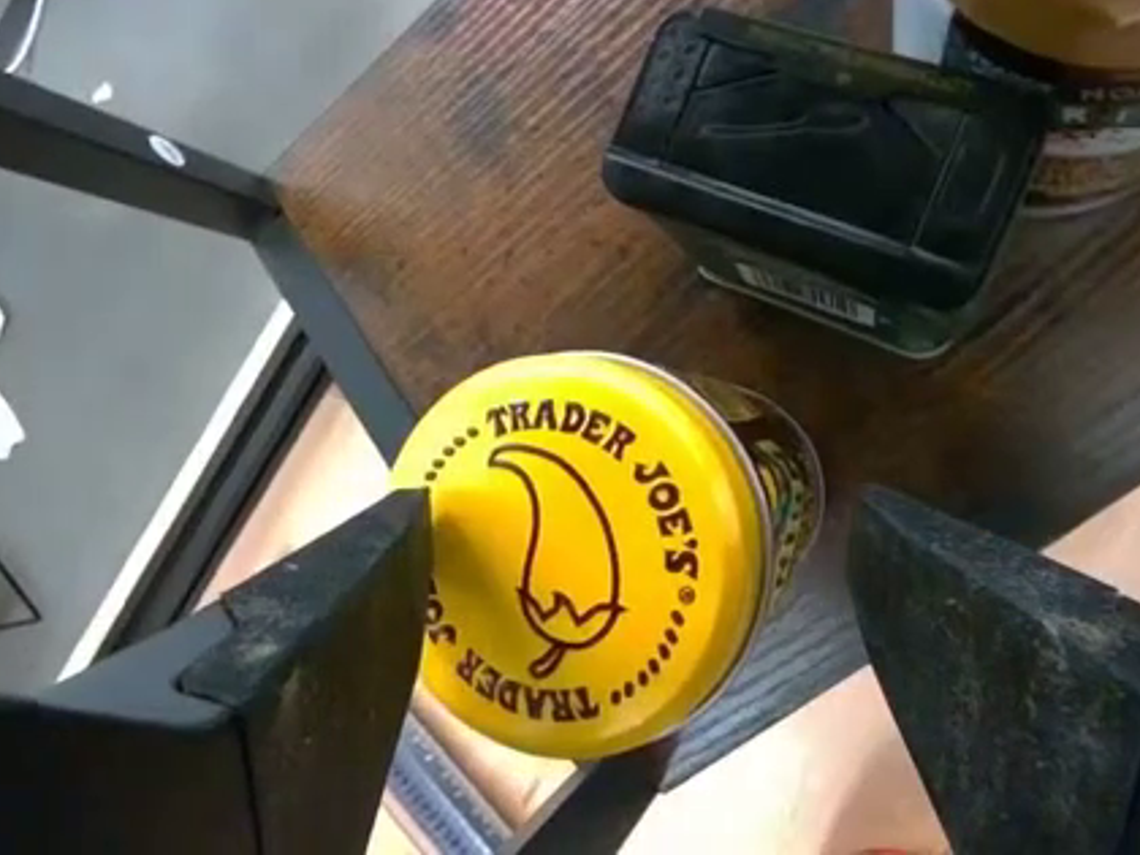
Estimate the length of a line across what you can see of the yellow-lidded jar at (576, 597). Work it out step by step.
Actual size ≈ 4.6 cm
Edges: (534, 752), (641, 362)
Apparent size = √((641 - 534)² + (752 - 362)²) = 404 px
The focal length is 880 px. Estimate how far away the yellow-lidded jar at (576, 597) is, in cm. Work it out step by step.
Distance = focal length · actual size / apparent size = 880 · 4.6 / 404 = 10.0 cm
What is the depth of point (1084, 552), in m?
0.276
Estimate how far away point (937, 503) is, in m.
0.192
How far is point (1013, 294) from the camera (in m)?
0.188
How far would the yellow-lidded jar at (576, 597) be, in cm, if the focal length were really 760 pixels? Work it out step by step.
Distance = focal length · actual size / apparent size = 760 · 4.6 / 404 = 8.7 cm
